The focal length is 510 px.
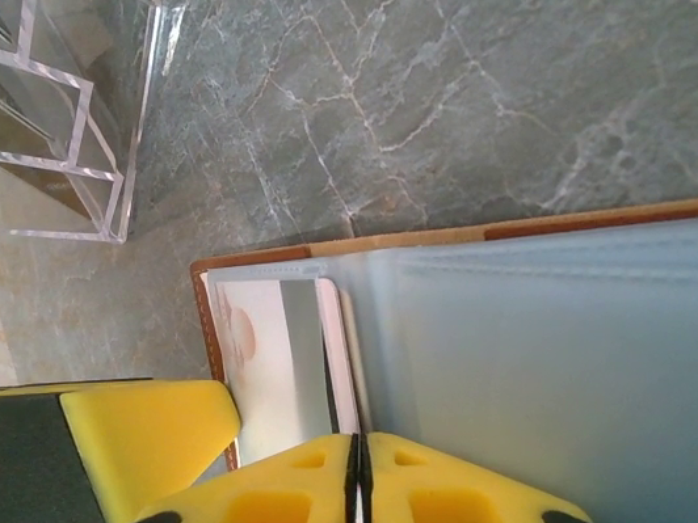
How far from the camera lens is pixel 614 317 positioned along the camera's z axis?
59mm

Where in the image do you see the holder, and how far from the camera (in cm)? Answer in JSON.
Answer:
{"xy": [263, 258], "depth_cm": 11.9}

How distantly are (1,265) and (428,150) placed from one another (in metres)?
0.45

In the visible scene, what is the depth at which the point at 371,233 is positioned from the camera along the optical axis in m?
0.09

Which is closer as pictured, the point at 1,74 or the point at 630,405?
the point at 630,405

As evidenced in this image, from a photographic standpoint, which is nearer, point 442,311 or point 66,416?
point 442,311

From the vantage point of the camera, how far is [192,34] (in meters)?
0.12

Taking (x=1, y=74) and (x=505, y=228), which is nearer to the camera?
(x=505, y=228)

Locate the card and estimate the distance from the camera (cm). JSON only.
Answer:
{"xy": [255, 361], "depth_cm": 12.3}

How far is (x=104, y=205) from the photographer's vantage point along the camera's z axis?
176 mm

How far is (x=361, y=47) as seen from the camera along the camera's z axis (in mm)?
86

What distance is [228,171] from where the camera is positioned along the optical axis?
0.414 ft

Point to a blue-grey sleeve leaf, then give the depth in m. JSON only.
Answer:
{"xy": [563, 387], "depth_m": 0.065}

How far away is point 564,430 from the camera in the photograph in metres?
0.07

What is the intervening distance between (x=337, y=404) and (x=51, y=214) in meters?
0.12

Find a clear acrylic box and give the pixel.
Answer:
[40, 98]

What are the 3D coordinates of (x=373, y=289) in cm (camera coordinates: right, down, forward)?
(0.4, 0.5, 8.9)

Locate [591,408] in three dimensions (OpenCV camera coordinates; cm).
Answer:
(3.0, 1.8, 6.3)

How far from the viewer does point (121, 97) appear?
15.2cm

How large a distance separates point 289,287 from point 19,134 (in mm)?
95

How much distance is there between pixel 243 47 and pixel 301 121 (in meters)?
0.02
